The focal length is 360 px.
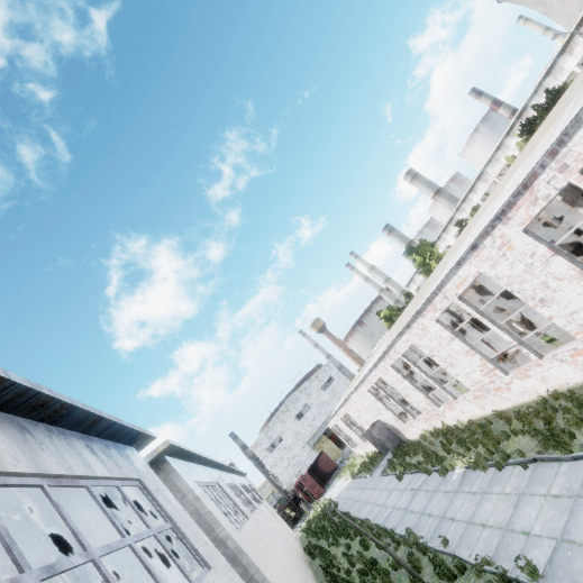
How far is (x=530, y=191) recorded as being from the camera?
7.82 m

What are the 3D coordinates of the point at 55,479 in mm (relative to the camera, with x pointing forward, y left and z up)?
(4661, 2834, -2263)

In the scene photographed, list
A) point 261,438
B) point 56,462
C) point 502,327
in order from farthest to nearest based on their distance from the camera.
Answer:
point 261,438
point 502,327
point 56,462

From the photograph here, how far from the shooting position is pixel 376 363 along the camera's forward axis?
2023cm

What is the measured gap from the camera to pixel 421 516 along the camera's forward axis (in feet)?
46.1

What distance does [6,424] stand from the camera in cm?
454

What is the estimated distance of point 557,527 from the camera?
7.44m

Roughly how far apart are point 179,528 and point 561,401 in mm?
11082

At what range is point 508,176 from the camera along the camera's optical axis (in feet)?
37.9

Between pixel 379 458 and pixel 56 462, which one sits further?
pixel 379 458

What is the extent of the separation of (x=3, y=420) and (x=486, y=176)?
167 feet

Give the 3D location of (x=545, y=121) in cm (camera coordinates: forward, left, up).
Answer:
(1098, -832, 555)

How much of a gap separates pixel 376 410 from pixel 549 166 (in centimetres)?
2145

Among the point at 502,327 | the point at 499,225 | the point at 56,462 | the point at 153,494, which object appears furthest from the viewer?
the point at 502,327

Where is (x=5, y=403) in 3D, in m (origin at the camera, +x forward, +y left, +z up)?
(4.61, 3.41, -1.33)

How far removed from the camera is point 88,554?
13.1ft

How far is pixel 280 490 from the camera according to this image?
60.1m

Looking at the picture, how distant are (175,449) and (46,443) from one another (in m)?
7.28

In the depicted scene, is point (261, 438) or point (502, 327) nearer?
point (502, 327)

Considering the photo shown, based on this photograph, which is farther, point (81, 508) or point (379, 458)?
point (379, 458)

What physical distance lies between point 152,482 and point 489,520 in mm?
8870

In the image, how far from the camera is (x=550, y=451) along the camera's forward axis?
31.0ft

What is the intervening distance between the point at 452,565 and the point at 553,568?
12.6ft
